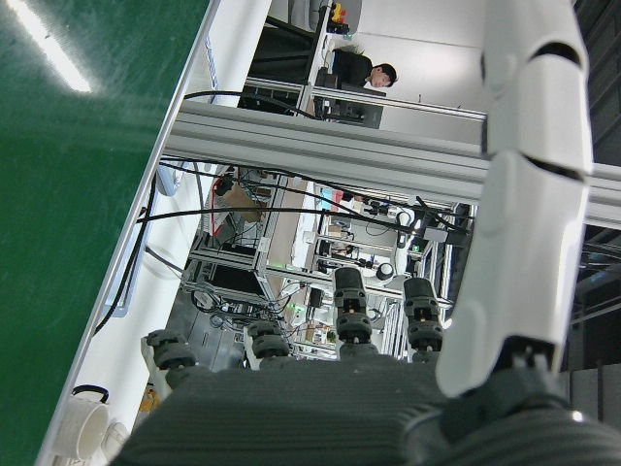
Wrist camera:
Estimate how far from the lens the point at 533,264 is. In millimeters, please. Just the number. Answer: 78
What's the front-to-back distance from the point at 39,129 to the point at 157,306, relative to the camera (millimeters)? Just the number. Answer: 882
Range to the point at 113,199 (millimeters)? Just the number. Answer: 287
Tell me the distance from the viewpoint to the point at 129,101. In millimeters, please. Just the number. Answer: 284
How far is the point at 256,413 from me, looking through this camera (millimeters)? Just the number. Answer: 87
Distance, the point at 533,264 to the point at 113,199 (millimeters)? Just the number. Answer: 268
